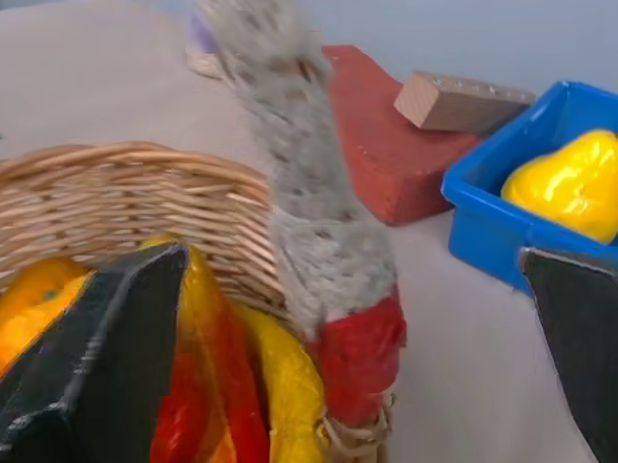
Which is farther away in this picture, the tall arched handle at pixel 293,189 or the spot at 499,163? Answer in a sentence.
Of the tall arched handle at pixel 293,189 and the spot at 499,163, the one with the larger depth is the spot at 499,163.
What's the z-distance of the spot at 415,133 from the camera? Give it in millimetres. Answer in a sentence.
The z-distance from the camera to the spot at 415,133 is 409 mm.
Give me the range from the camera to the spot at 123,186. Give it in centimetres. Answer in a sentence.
The camera sees the spot at 123,186 at a depth of 23.1 cm.
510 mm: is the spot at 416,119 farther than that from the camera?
No.
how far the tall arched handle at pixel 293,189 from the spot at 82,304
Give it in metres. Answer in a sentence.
Going straight from the tall arched handle at pixel 293,189 to the spot at 82,304 covers 0.034 m.
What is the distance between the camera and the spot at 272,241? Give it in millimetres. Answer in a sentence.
The camera sees the spot at 272,241 at a depth of 89 mm.
